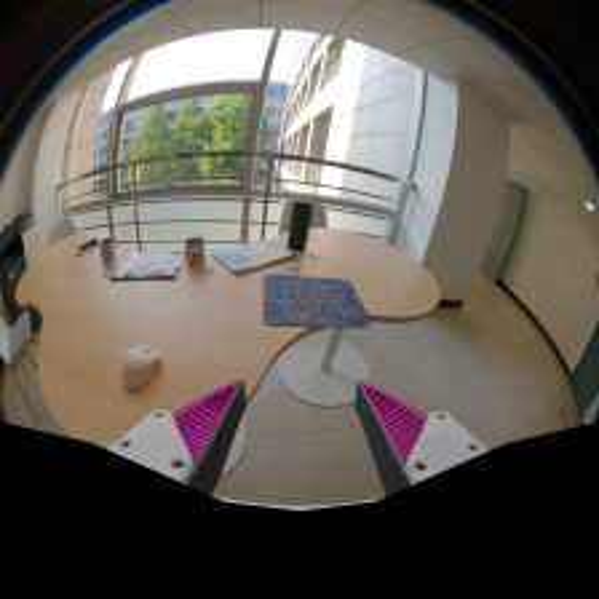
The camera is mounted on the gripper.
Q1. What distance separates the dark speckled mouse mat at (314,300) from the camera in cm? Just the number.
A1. 69.8

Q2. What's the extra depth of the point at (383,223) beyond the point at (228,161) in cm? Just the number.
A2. 62.1

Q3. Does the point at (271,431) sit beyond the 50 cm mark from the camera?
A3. Yes.

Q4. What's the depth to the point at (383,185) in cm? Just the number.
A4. 208.2

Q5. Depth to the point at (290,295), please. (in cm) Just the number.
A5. 70.5

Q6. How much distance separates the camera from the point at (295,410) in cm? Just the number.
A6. 116.3

